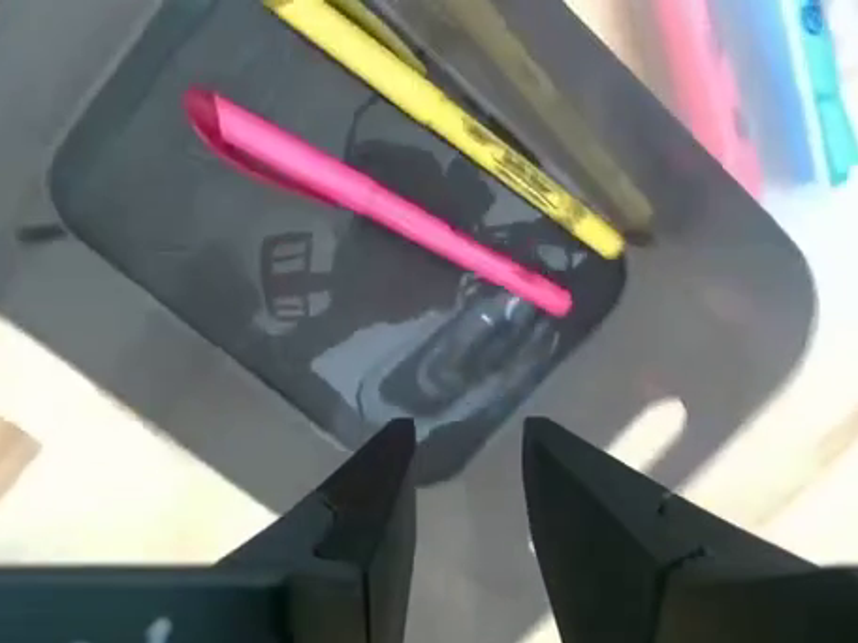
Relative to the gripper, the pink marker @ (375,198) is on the left.
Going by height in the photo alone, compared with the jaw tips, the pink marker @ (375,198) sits higher.
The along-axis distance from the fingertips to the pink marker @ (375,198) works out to 4in.
